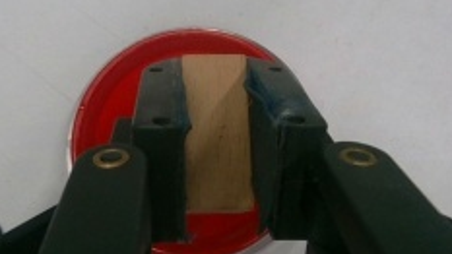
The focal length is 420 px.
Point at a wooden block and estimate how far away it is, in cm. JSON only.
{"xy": [216, 130], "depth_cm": 9.9}
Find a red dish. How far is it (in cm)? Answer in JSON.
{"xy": [109, 97], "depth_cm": 14.0}
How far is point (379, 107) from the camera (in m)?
0.146
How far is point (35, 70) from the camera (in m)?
0.161
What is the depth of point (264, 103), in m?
0.089
